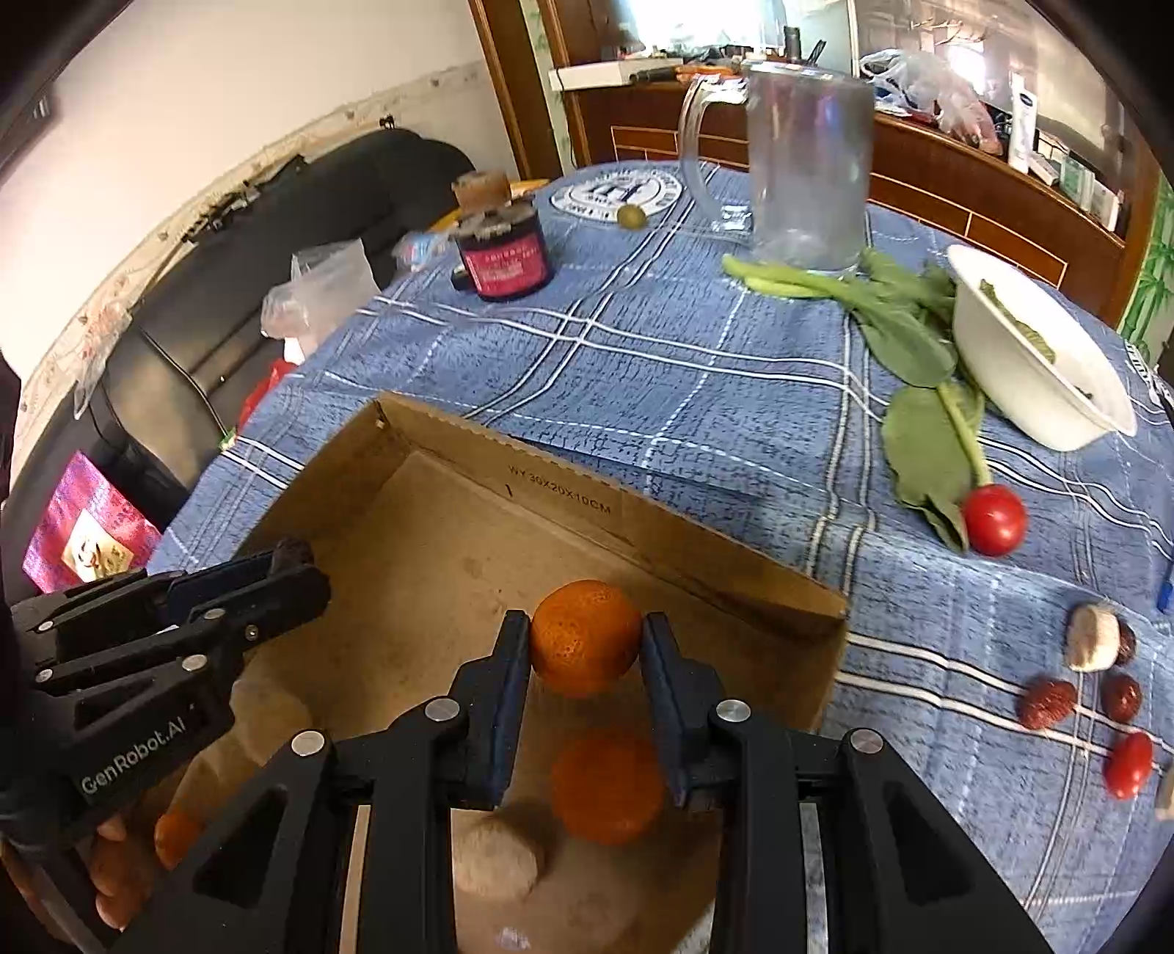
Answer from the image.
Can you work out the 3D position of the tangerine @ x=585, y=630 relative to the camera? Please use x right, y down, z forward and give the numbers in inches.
[0.0, 1.2, 4.2]
